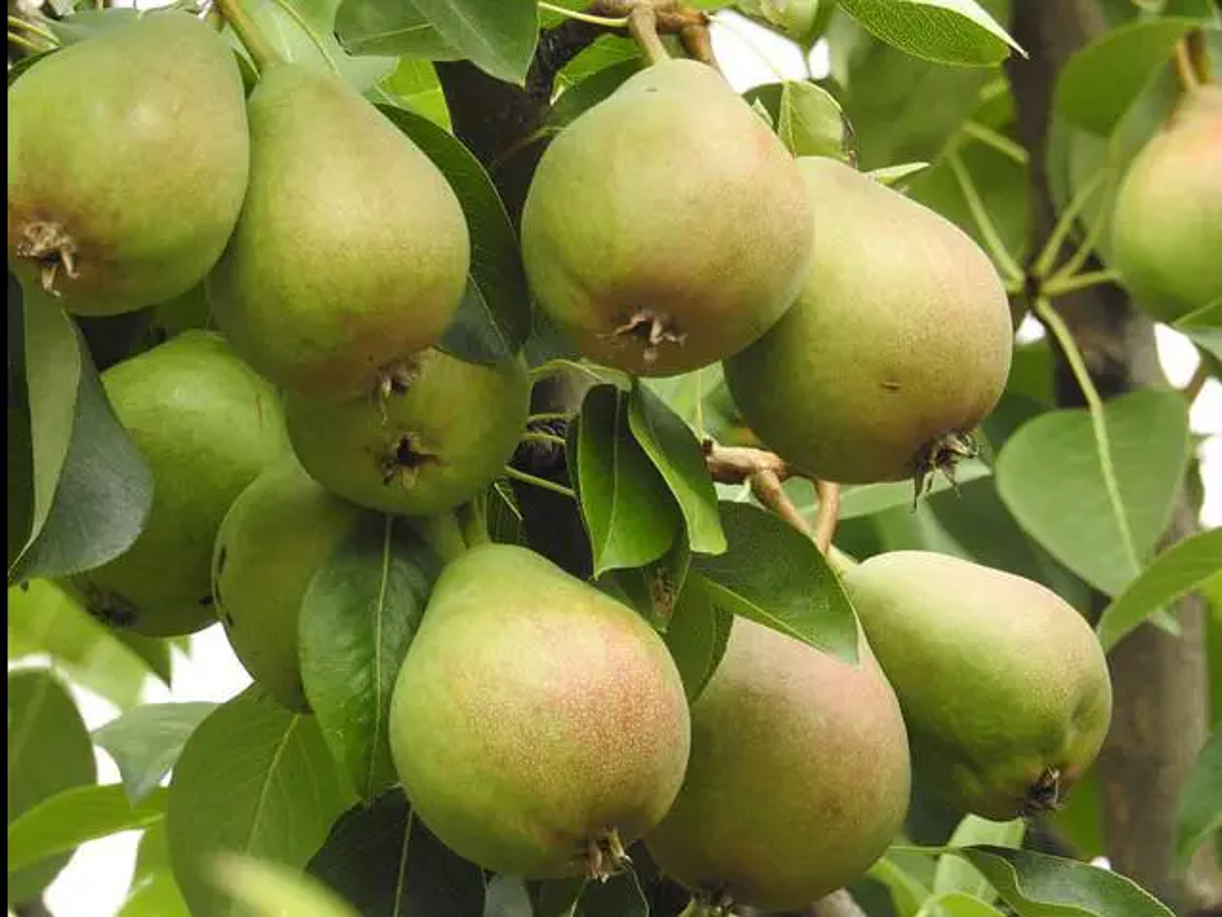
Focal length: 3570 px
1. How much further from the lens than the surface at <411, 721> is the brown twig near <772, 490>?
Seen from the camera, the brown twig near <772, 490> lies further off than the surface at <411, 721> by about 19.5 cm.
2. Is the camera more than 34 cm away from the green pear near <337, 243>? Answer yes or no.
Yes.
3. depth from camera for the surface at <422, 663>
The camera is separated from the surface at <422, 663> by 84.0 cm.
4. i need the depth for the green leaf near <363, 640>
From the viewpoint of this photo, the green leaf near <363, 640> is 88.0 cm away.
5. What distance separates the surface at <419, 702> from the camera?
The z-distance from the camera to the surface at <419, 702> is 83.1 cm.
